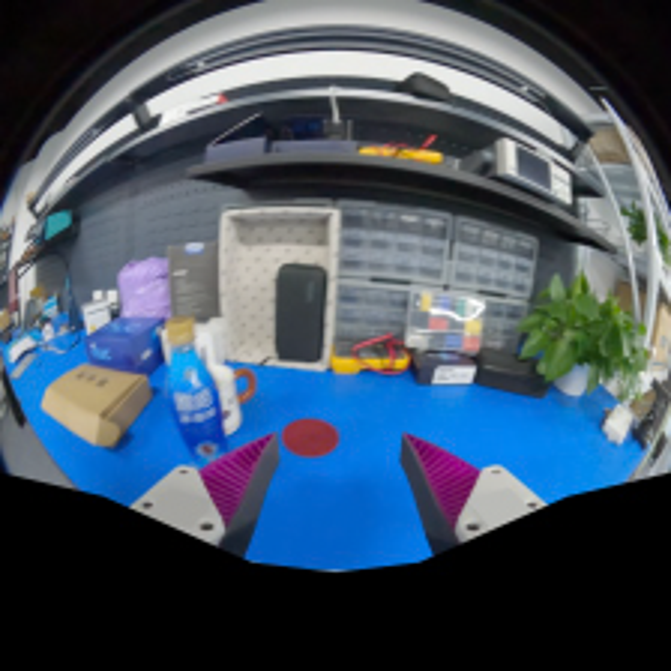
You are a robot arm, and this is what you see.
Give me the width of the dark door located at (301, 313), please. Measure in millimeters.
96 millimeters
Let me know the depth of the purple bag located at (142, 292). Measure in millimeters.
556 millimeters
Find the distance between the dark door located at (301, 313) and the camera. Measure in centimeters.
54 centimeters
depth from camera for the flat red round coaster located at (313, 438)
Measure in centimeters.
38 centimeters
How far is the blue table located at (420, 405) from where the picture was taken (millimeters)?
481 millimeters
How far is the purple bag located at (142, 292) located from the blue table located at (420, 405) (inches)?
29 inches
